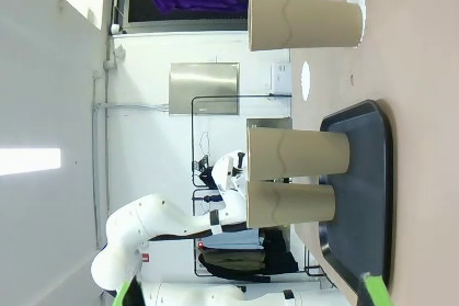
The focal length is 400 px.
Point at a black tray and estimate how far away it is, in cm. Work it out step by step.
Location: (356, 239)
Endpoints: (356, 105), (356, 288)
Size in the image = 288 - 105 = 183 px
Actual size: about 26.1 cm
Depth = focal length * actual size / size in the image = 400 * 26.1 / 183 = 57.0 cm
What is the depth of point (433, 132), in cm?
33.8
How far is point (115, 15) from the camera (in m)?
4.17
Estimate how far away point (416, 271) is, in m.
0.37
